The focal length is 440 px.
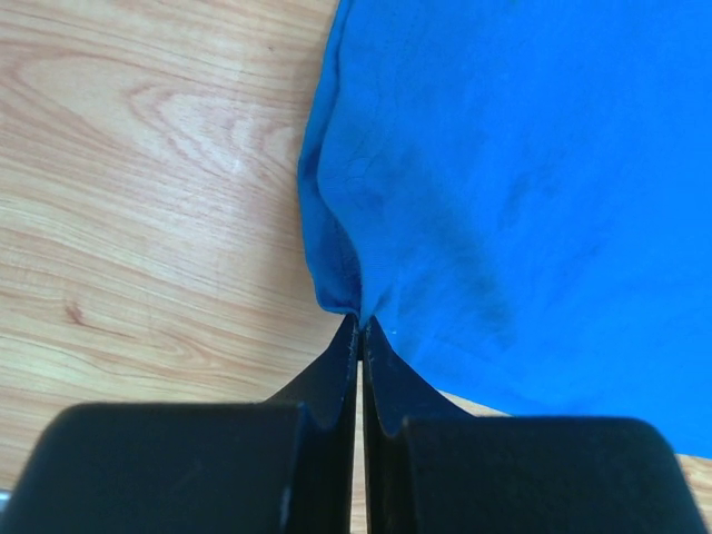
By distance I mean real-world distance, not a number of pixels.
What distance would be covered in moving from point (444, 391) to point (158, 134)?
0.489ft

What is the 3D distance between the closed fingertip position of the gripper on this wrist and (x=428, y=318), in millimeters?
37

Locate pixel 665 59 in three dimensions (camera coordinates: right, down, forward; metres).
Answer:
(0.107, -0.075, 0.152)

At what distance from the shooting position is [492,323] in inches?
7.06

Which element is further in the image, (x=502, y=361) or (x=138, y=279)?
(x=502, y=361)

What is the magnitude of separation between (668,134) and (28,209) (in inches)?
8.99

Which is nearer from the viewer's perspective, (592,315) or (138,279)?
(138,279)

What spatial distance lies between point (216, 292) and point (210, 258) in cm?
1.3

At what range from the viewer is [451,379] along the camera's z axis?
0.188 metres

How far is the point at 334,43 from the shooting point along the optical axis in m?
0.135

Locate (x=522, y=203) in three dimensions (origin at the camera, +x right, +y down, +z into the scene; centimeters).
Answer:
(6.0, -2.5, 16.3)

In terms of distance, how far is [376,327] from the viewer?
0.133m

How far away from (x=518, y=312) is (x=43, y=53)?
18.5 cm

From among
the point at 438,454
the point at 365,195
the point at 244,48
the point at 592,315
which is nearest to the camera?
the point at 438,454

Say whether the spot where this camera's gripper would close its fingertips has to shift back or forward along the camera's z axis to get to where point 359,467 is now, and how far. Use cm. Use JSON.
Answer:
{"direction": "back", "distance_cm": 8.1}

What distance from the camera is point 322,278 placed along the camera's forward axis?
15.7cm

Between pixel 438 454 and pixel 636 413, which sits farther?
pixel 636 413

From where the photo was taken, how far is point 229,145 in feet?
0.468

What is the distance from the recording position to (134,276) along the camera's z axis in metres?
0.153

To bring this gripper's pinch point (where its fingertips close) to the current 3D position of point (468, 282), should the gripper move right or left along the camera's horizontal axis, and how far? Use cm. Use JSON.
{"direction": "right", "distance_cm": 4.2}

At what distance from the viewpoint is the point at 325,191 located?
14.9 centimetres

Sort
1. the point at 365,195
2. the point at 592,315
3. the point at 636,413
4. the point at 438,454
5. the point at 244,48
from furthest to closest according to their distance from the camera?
the point at 636,413
the point at 592,315
the point at 365,195
the point at 244,48
the point at 438,454

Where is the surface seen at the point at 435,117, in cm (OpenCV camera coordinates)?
(2.4, -5.2, 14.7)

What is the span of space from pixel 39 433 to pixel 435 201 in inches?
7.04

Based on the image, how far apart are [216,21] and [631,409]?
0.241m

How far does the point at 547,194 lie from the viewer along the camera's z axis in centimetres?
16.4

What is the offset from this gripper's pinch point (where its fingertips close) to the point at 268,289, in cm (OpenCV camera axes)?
(-3.4, -1.3, 1.3)
